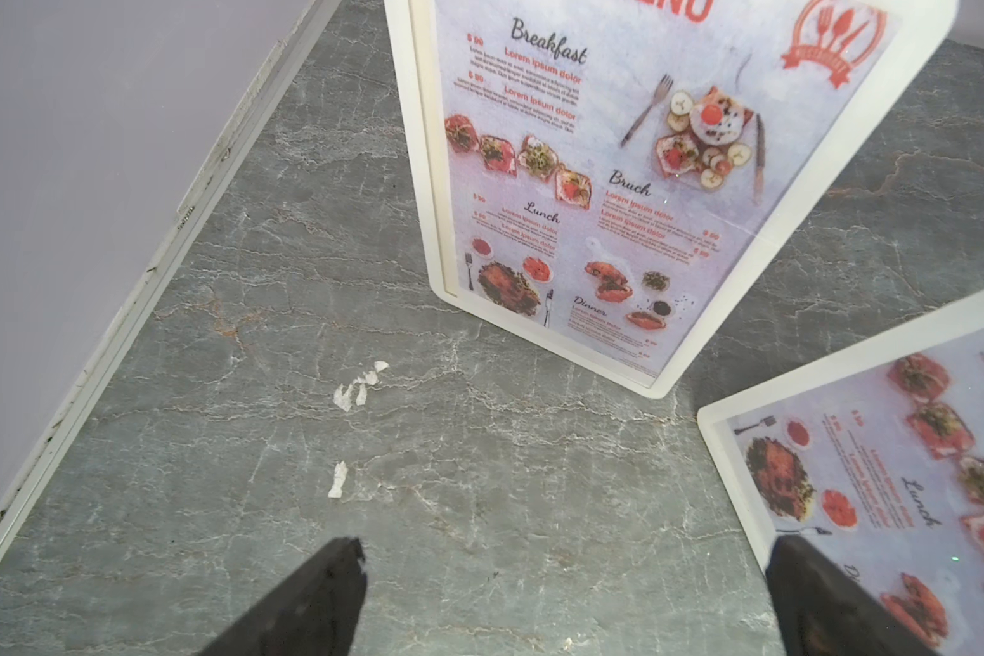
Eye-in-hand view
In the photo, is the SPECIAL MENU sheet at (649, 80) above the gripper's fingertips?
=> yes
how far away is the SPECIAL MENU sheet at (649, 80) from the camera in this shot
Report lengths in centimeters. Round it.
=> ~14 centimeters
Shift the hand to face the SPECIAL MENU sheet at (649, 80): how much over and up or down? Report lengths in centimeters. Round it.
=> right: 3 centimeters, up: 9 centimeters
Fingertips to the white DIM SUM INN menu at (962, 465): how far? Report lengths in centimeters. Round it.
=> ~16 centimeters
